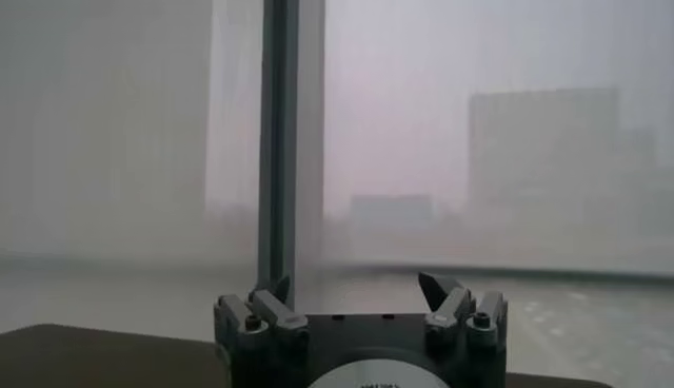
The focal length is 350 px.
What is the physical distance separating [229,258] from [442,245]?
1.810 feet

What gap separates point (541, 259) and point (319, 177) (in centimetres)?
55.4

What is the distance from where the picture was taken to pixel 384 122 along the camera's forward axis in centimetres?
86.6

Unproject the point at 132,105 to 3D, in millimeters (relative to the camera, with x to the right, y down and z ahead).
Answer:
(-594, -270, 984)

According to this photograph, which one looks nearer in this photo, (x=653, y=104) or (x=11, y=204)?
(x=653, y=104)

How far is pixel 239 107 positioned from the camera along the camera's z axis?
0.935 metres

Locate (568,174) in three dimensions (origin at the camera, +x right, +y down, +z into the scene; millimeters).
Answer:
(518, -59, 779)

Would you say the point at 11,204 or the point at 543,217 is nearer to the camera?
the point at 543,217

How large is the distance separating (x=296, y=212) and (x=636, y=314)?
31.10 inches

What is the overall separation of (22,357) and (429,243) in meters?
0.846

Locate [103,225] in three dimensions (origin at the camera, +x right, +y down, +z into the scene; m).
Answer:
(-0.680, 0.071, 0.991)

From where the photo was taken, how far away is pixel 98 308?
97.2 cm

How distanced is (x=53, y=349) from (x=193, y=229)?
38.3 cm

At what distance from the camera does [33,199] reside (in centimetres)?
102.8

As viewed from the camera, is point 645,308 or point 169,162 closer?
point 645,308

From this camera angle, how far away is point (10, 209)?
1037 millimetres

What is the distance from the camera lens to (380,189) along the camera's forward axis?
0.863 metres

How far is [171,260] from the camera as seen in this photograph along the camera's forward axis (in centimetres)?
95.3

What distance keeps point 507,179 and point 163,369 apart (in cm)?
80.2

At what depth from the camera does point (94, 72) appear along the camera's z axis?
3.303 ft

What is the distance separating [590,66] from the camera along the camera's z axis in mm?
782
